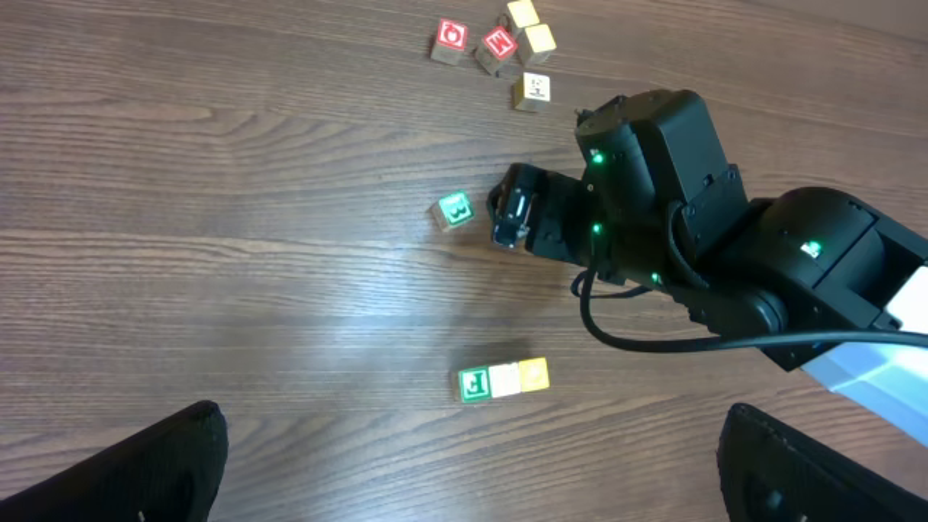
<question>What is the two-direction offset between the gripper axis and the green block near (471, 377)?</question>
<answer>Right by 0.6cm / down by 22.0cm</answer>
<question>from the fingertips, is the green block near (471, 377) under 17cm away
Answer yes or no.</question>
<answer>No</answer>
